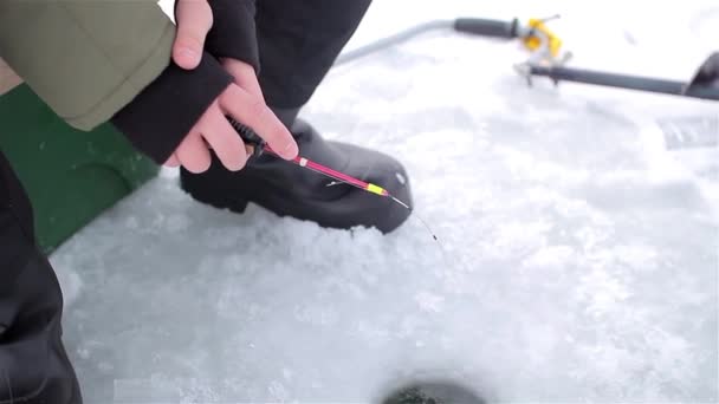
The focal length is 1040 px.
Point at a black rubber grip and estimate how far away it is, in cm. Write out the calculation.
Location: (487, 27)
Endpoints: (454, 24), (516, 30)
Size in the image = √((516 − 454)² + (30 − 24)²) = 62 px
Physical size ≈ 11.2 cm
Depth = focal length × physical size / size in the image = 1040 × 11.2 / 62 = 187.9 cm
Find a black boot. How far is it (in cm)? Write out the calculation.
Location: (309, 184)
Endpoints: (181, 180), (408, 189)
Size in the image = √((408 − 181)² + (189 − 180)²) = 227 px
Physical size ≈ 30.7 cm
Depth = focal length × physical size / size in the image = 1040 × 30.7 / 227 = 140.7 cm
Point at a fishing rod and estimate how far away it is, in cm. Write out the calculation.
Location: (317, 167)
Endpoints: (227, 119), (438, 240)
Size in the image = √((438 − 227)² + (240 − 119)²) = 243 px
Physical size ≈ 26.1 cm
Depth = focal length × physical size / size in the image = 1040 × 26.1 / 243 = 111.7 cm
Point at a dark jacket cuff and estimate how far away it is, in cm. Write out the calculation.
Location: (170, 106)
Endpoints: (130, 142), (220, 65)
Size in the image = √((220 − 130)² + (142 − 65)²) = 118 px
Physical size ≈ 12.0 cm
Depth = focal length × physical size / size in the image = 1040 × 12.0 / 118 = 105.8 cm
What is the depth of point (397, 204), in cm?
140.8
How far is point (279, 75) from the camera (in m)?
1.292
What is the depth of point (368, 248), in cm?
139.7
